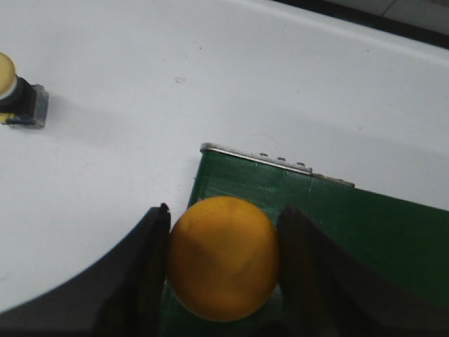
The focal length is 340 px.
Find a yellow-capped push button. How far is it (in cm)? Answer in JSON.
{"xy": [8, 78], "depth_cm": 24.0}
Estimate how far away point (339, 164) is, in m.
0.322
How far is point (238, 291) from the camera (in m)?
0.109
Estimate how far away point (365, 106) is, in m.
0.343
